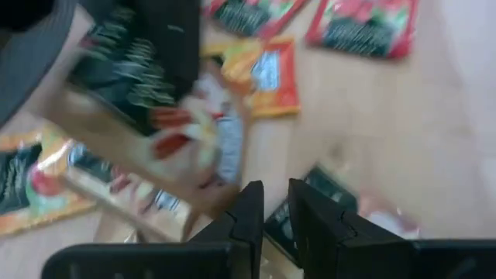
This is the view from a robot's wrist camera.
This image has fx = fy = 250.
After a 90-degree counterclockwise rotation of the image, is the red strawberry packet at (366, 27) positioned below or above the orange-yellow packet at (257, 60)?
above
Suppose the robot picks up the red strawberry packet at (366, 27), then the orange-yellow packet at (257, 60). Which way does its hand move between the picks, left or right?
left
